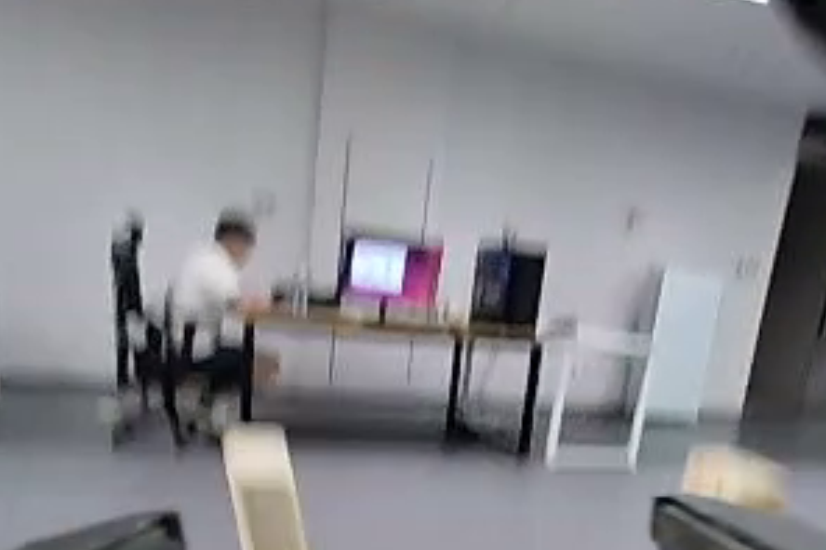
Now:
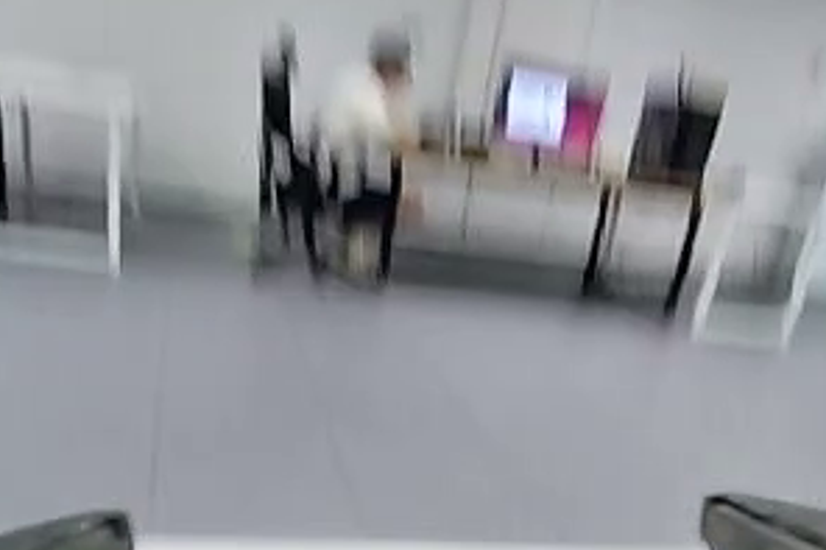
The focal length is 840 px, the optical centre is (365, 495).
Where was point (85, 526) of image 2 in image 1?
on the gripper
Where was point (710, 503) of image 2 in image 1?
on the gripper
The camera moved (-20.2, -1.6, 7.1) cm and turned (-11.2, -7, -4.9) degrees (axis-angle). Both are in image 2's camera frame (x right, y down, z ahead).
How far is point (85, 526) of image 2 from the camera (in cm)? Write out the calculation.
Match in image 1: it moves with the camera, so can't triangulate
Depth ≈ 9.0 cm
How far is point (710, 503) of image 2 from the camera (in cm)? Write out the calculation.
Match in image 1: it moves with the camera, so can't triangulate
Depth ≈ 9.6 cm
